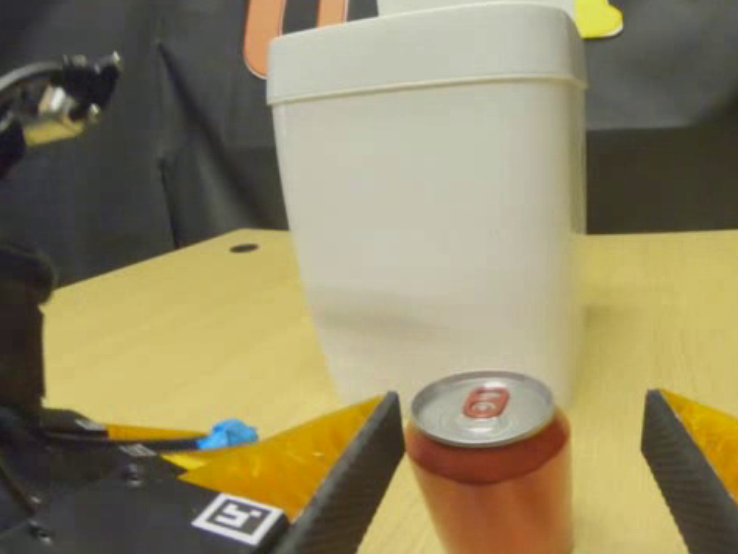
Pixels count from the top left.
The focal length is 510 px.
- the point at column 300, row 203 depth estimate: 31.4 cm
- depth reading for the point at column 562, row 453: 16.5 cm
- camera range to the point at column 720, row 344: 34.4 cm
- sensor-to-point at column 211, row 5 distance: 100.1 cm
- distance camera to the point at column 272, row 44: 28.4 cm
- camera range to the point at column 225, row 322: 58.0 cm
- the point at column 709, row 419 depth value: 10.9 cm
